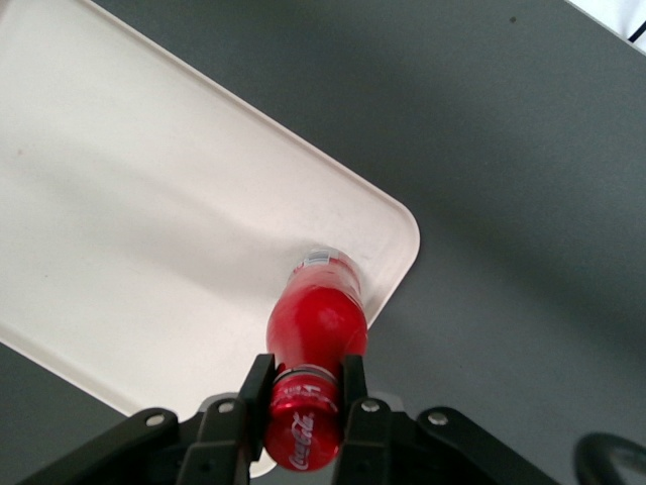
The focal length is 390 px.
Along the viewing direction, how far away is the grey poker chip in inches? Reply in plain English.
There isn't a grey poker chip in this view.
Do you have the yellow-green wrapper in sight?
No.
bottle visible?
Yes.
